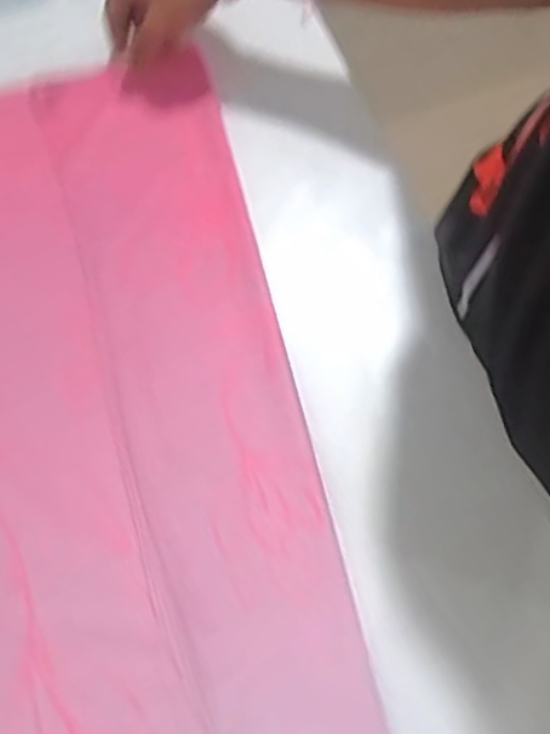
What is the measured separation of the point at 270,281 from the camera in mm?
615

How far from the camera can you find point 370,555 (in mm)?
542

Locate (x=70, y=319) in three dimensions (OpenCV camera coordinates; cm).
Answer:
(-15.7, -4.0, 59.7)

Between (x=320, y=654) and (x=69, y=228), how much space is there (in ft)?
1.214

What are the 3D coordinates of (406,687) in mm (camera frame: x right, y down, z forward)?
(88, 209, 520)

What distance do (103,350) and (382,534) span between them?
0.251 m

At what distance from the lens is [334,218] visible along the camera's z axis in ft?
2.028

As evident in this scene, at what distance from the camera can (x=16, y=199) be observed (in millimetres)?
610

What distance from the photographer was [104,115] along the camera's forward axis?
62.8 cm

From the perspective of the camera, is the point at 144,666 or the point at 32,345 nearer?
the point at 144,666

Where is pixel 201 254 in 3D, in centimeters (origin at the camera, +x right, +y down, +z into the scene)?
(-5.8, -9.4, 61.5)

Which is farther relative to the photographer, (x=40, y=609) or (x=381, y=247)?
(x=381, y=247)

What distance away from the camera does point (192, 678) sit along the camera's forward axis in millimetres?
527

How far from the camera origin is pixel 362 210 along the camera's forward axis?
0.615m

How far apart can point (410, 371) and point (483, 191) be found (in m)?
0.152

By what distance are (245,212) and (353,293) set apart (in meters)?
0.112

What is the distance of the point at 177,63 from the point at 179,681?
1.504ft

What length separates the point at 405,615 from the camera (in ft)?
1.740

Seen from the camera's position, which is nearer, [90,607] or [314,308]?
[90,607]

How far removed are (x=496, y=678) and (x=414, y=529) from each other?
0.107 meters

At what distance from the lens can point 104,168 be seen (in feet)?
2.028
